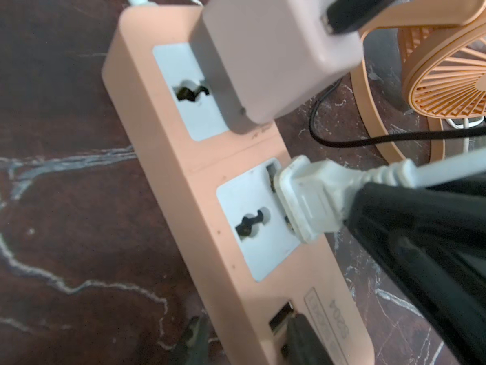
1. For a student exercise: find the displacement, in the gripper frame, from the fingertips to the power strip at <261, 276>. Answer in inches. Answer in a sentence.
It needs 0.2 inches to the right, 0.6 inches up and 0.3 inches forward.
2. How distant is the plug at <269, 56> from the gripper fingertips? Answer in inches. Tell me briefly.
3.3 inches away.
